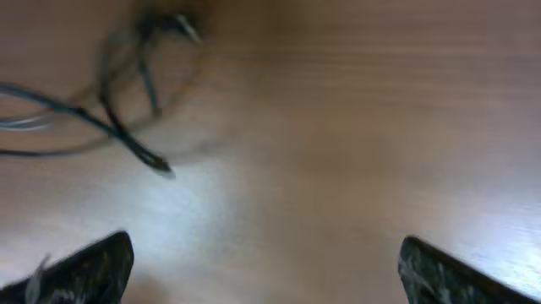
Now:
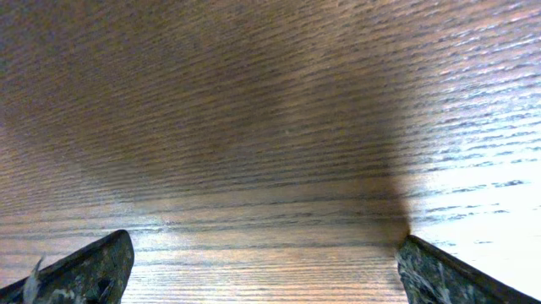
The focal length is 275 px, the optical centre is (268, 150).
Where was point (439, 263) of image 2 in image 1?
on the gripper
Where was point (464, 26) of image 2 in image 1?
out of view
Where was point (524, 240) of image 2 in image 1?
out of view
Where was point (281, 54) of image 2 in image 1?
out of view
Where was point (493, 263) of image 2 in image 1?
out of view
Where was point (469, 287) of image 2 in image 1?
on the gripper
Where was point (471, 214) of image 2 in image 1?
out of view
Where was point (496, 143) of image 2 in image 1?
out of view
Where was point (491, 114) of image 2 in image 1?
out of view
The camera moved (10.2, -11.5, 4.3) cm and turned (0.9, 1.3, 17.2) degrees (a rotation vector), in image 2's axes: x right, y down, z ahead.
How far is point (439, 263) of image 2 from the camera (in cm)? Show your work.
Match in image 1: it moves with the camera, so can't triangulate
Estimated depth ≈ 7.6 cm
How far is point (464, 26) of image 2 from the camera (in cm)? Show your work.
Match in image 1: out of view, so can't triangulate
Estimated depth ≈ 7.2 cm
